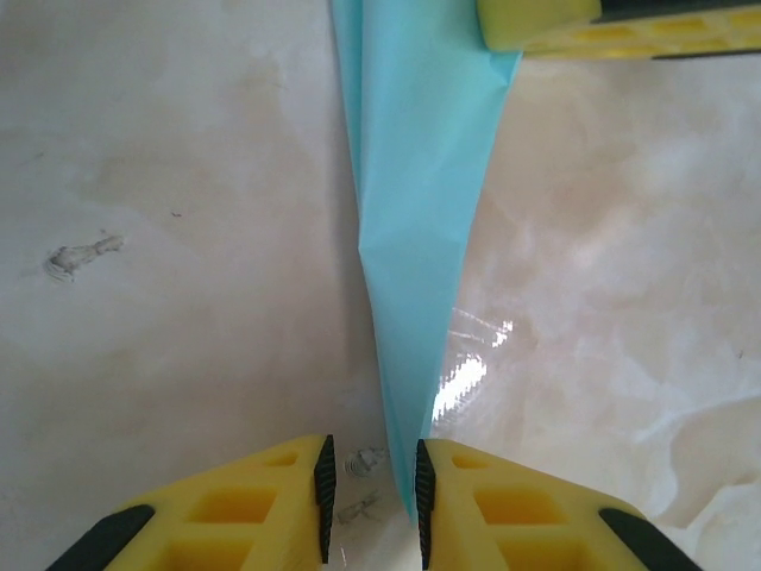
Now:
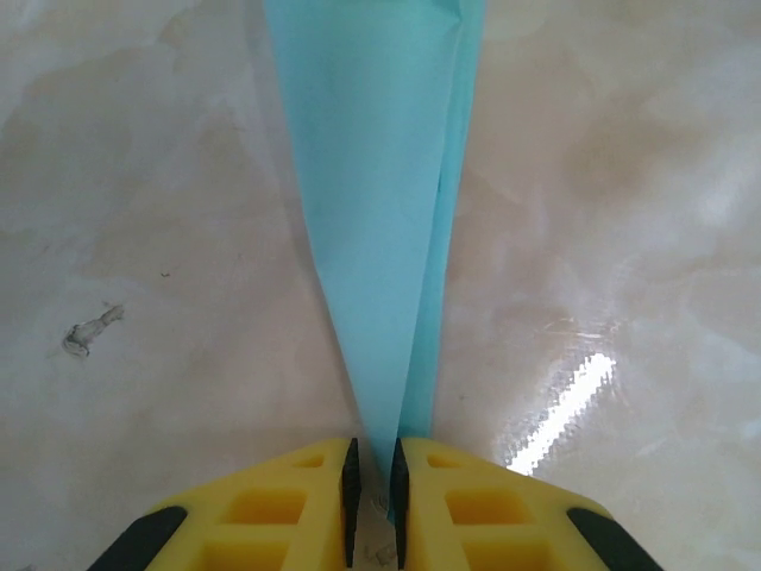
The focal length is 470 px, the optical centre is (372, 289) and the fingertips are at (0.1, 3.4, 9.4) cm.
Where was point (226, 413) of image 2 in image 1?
[216, 367]
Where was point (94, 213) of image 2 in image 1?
[107, 132]
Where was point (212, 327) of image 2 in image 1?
[216, 278]
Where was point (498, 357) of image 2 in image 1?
[473, 351]
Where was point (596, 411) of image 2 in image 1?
[538, 408]
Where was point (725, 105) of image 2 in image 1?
[672, 181]
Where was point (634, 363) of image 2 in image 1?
[572, 372]
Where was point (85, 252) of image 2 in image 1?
[88, 171]
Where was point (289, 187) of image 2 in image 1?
[319, 157]
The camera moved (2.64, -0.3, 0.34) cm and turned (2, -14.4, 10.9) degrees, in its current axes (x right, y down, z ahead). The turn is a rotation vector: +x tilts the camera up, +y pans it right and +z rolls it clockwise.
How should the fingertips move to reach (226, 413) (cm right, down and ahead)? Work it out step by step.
Same point in image 1: (216, 367)
Lens distortion: small
Without the rotation = (216, 367) rotated by (-2, 14.4, -10.9) degrees = (356, 396)
Disparity in x = 356 − 226 = 130 px
Pixels from centre = 356 − 372 = -16 px
Depth = (focal length × move right − pixels from centre × move ahead) / disparity = (470 × 2.64 − (-16) × 0.34) / 130 = (1240.8 − (-5.44)) / 130 = 1246.24 / 130 = 9.6 cm
Right of the camera = (x − centre x) × depth / focal length = (226 − 372) × 9.6 / 470 = -3.0 cm
Down from the camera = (y − centre y) × depth / focal length = (413 − 289) × 9.6 / 470 = 2.5 cm
Offset = (right, down, depth) − fingertips = (-3.0, 2.5, 9.6) − (0.1, 3.4, 9.4) = (-3.1, -0.9, 0.2) cm
Would closing now pinch that exact spot? maybe
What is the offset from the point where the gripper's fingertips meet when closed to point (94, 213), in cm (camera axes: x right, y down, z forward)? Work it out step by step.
Same point in image 1: (107, 132)
Lens distortion: small
Without the rotation = (107, 132) rotated by (-2, 14.4, -10.9) degrees = (227, 202)
Disparity in x = 227 − 94 = 133 px
Pixels from centre = 227 − 372 = -145 px
Depth = (focal length × move right − pixels from centre × move ahead) / disparity = (470 × 2.64 − (-145) × 0.34) / 133 = (1240.8 − (-49.3)) / 133 = 1290.1 / 133 = 9.7 cm
Right of the camera = (x − centre x) × depth / focal length = (94 − 372) × 9.7 / 470 = -5.7 cm
Down from the camera = (y − centre y) × depth / focal length = (213 − 289) × 9.7 / 470 = -1.6 cm
Offset = (right, down, depth) − fingertips = (-5.7, -1.6, 9.7) − (0.1, 3.4, 9.4) = (-5.8, -5.0, 0.3) cm
Would closing now pinch that exact spot? no
